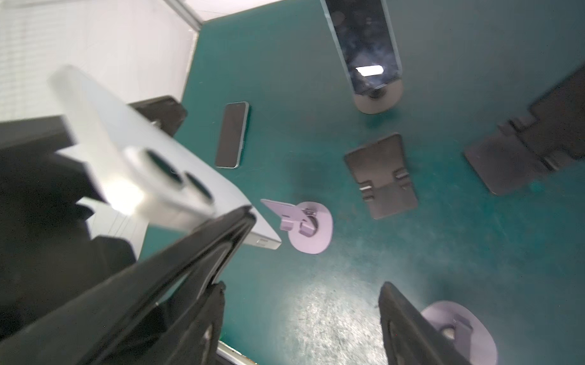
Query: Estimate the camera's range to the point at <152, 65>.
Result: I'd estimate 58.9 centimeters.
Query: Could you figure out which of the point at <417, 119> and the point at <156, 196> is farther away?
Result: The more distant is the point at <417, 119>.
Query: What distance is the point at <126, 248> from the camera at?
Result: Its depth is about 13.4 centimeters.
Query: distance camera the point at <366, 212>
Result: 34.3 centimeters, roughly.
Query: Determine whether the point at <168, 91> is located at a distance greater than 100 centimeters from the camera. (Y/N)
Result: N
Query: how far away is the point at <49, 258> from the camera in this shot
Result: 9.9 centimeters from the camera.
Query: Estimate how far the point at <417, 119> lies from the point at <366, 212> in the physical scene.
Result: Roughly 16.0 centimeters in a straight line.
